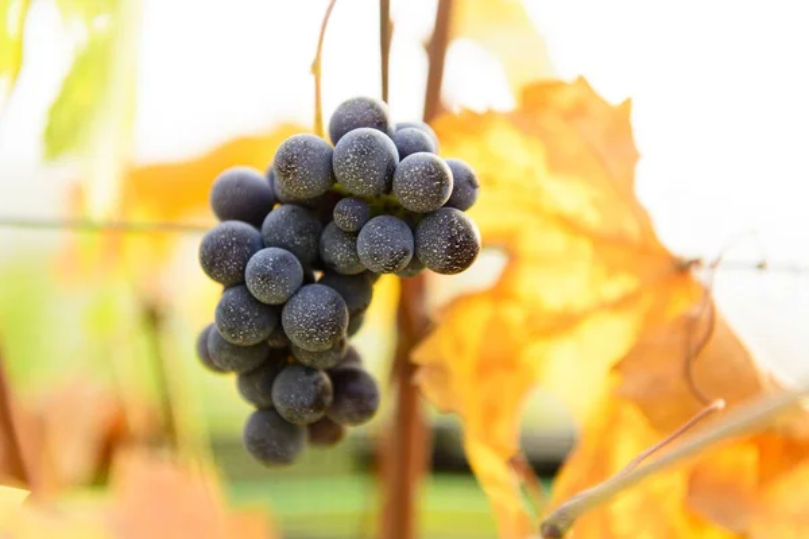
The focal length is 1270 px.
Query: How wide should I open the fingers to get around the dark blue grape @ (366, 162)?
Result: 1.4 cm
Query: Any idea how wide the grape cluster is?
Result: 5.6 cm
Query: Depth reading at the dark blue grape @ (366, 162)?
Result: 26.2 cm.
